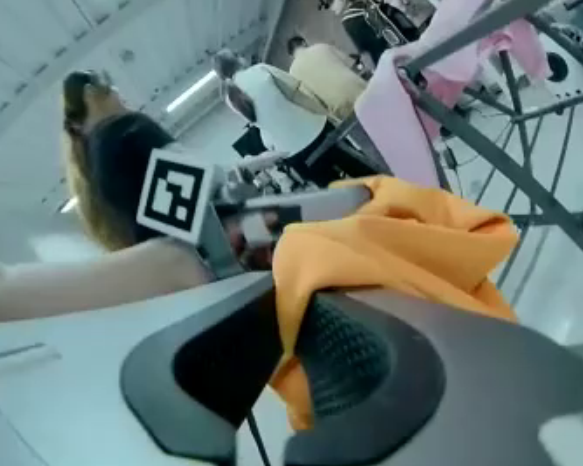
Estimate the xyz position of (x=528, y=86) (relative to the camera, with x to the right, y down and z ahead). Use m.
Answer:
(1.745, -0.905, 1.321)

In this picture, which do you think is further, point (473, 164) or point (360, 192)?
point (473, 164)

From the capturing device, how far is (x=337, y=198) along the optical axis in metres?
0.19

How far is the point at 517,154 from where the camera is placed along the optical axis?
3.830 ft

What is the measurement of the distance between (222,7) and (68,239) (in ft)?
13.83

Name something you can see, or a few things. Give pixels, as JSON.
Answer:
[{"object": "orange garment", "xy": [400, 234]}]

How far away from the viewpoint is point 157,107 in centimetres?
349.0

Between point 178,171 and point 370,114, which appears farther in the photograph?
point 370,114

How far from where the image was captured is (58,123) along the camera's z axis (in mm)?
2222

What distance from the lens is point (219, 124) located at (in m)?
5.03

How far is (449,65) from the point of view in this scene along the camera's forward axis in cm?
30.8

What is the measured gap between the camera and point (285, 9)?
2992 millimetres

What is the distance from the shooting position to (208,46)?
3250mm

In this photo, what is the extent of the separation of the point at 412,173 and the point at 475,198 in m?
1.19

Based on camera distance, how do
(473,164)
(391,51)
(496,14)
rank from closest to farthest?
1. (496,14)
2. (391,51)
3. (473,164)

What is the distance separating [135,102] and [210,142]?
2.01 metres

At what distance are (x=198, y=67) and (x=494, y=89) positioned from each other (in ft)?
13.41

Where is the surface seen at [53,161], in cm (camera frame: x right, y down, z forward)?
(-314.3, -69.5, 270.5)
